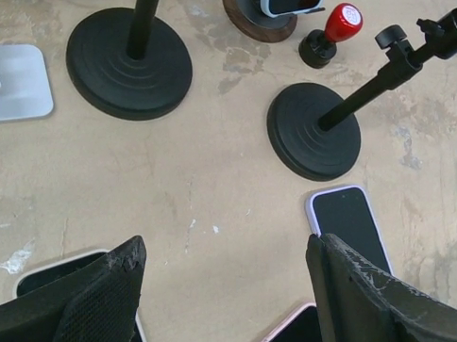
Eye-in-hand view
How far in the gripper's pointing direction does the taller stand seen at (313,128) lie beyond the fingertips?
around 24.3 cm
What is the distance that the fingertips are from the round brown wooden stand seen at (269,29)?
around 36.0 cm
Q: lateral offset of the taller stand seen at (313,128) from the end effector's fingertips.
6.8 cm right
